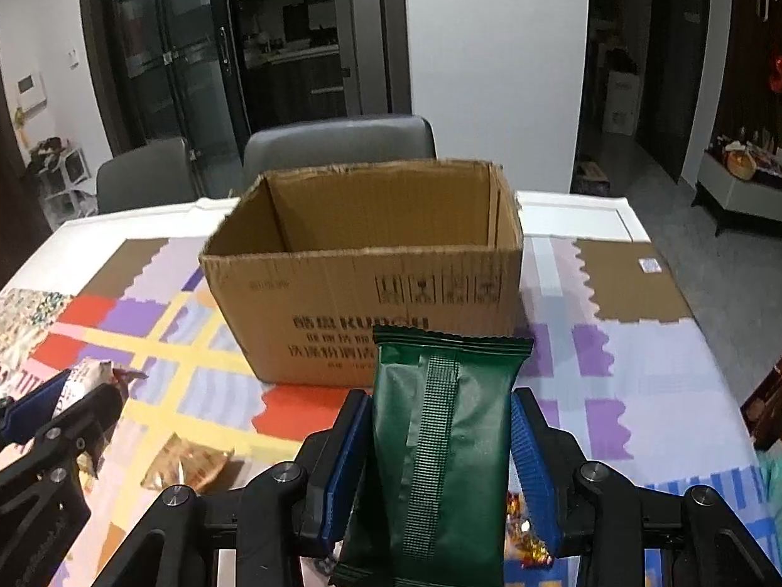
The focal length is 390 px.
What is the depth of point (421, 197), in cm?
37.0
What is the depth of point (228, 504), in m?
0.06
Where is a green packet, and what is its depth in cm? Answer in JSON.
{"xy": [424, 535], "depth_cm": 8.9}
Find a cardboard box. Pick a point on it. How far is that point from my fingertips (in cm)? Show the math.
Where the fingertips would meet: pixel (442, 401), depth ≈ 12.9 cm
Cardboard box: pixel (320, 254), depth ≈ 24.1 cm
Ahead = object depth - fingertip depth = 24.1 - 12.9 = 11.2 cm
Right of the fingertips ≈ -7.8 cm
Down from the fingertips ≈ -6.2 cm
Straight-line distance = √(ahead² + right² + down²) = √(11.2² + (-7.8)² + (-6.2)²) = 15.0 cm
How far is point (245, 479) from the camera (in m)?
0.27
